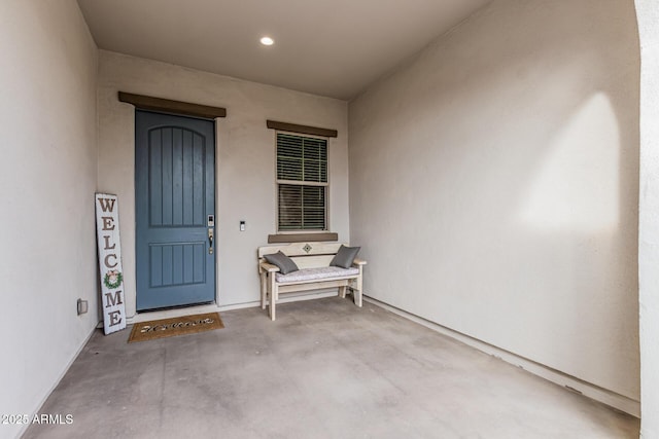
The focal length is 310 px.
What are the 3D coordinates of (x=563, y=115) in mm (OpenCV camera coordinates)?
(1645, -730, 2143)

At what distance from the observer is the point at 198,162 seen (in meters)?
3.89

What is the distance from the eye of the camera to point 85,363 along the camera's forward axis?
8.13 ft

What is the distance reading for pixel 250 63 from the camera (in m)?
3.67

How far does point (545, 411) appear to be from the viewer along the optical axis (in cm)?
187

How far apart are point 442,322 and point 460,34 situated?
9.33 ft

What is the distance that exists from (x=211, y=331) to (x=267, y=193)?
189 centimetres

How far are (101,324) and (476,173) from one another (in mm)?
4167

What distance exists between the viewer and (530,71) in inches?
92.4

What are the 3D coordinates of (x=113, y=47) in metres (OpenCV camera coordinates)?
(-2.37, -1.89, 3.35)

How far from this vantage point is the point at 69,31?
2.47m

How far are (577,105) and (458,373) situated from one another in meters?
2.09

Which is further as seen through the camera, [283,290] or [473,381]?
[283,290]

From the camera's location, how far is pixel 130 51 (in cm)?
344

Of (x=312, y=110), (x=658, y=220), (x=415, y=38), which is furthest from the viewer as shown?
(x=312, y=110)

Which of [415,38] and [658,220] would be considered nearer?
[658,220]

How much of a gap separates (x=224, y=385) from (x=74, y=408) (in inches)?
34.7

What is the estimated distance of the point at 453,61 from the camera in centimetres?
301

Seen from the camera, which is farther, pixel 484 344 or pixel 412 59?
pixel 412 59

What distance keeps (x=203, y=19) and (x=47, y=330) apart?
9.28 ft

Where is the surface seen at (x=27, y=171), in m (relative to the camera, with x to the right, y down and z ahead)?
(-1.73, -0.28, 1.75)

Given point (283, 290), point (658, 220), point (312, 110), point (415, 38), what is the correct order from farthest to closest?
1. point (312, 110)
2. point (283, 290)
3. point (415, 38)
4. point (658, 220)

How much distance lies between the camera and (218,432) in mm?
1688
